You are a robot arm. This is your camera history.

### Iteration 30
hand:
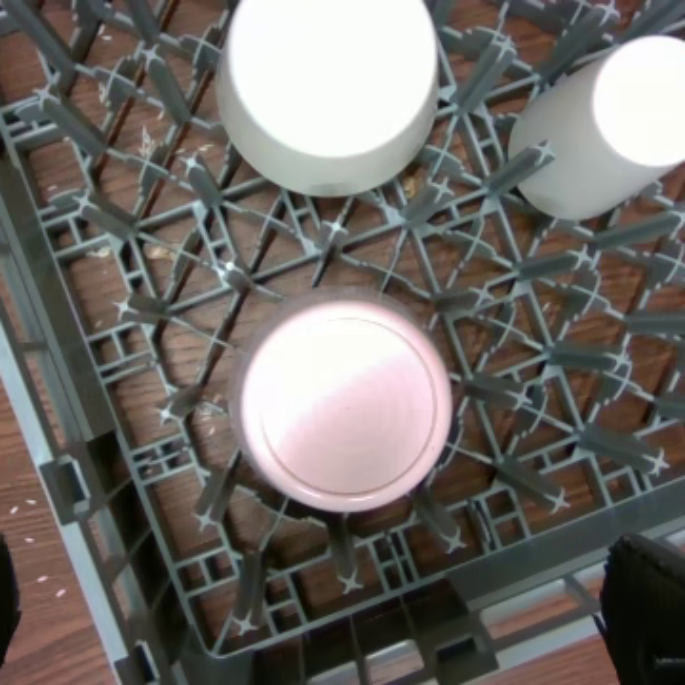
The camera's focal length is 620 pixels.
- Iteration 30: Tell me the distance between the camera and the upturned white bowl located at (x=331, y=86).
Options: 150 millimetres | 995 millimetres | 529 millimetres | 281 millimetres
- 281 millimetres
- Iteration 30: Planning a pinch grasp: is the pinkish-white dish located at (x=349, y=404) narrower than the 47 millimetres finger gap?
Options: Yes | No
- No

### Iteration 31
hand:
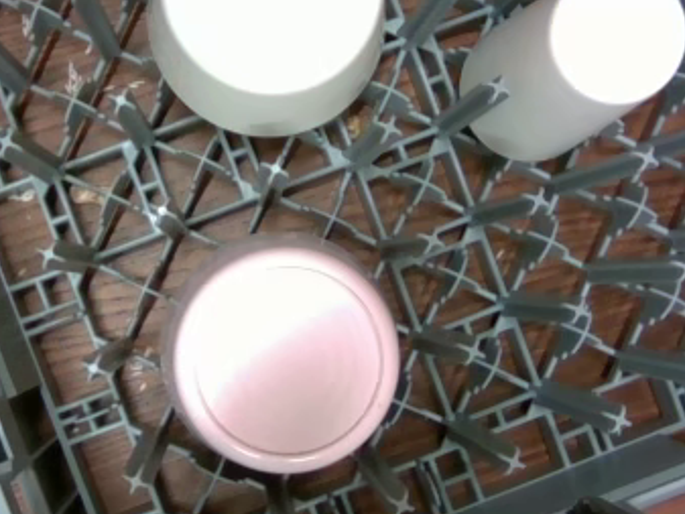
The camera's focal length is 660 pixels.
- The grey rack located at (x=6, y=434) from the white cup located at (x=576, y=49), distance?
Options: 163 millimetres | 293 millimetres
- 293 millimetres
